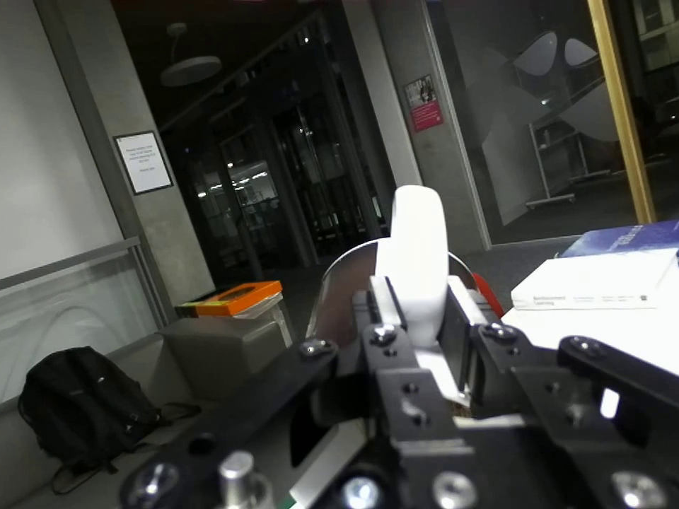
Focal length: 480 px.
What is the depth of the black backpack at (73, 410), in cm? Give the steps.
Actual span ≈ 43.9 cm
Edge pixels: (35, 365), (114, 458)
Span in pixels = √((114 − 35)² + (458 − 365)²) = 122 px
Depth = focal length × actual span ÷ span in pixels = 480 × 43.9 ÷ 122 = 172.7 cm
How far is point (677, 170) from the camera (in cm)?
454.8
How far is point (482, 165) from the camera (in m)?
4.554
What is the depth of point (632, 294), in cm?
78.5
